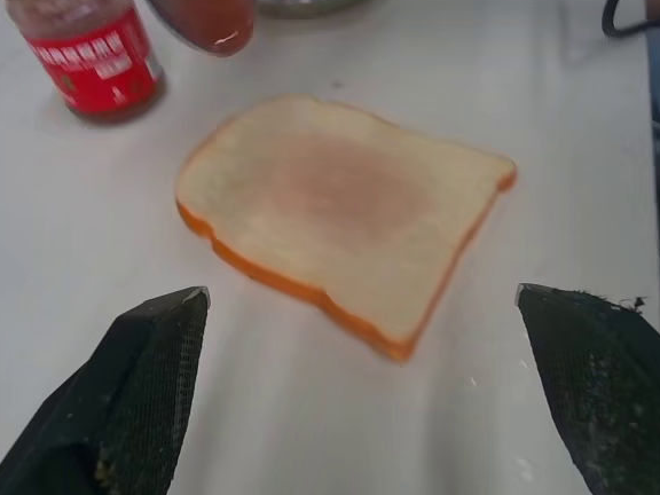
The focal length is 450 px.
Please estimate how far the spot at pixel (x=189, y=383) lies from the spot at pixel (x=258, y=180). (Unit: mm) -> 142mm.
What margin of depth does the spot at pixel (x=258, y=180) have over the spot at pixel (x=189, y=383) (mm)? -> 129mm.
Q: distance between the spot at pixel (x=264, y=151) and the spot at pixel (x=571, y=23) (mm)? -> 232mm.
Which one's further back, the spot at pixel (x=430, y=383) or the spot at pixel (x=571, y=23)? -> The spot at pixel (x=571, y=23).
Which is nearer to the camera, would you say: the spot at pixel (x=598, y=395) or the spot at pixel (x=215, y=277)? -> The spot at pixel (x=598, y=395).
